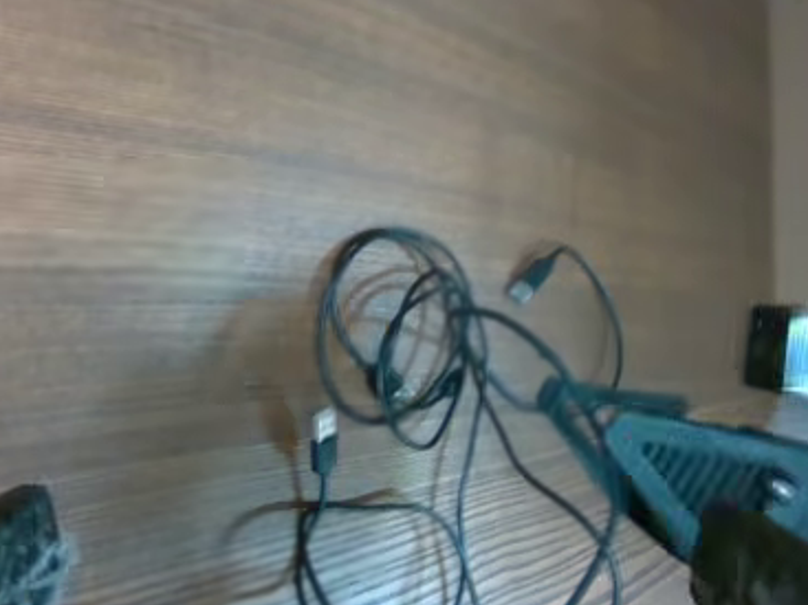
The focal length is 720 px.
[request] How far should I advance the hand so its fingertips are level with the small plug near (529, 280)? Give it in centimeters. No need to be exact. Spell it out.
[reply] Thirty-seven centimetres.
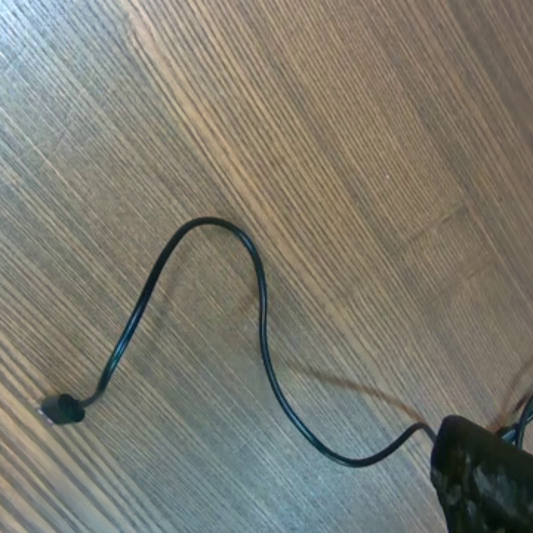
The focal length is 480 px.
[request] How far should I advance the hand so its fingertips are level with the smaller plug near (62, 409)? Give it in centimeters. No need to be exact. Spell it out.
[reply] Ten centimetres.
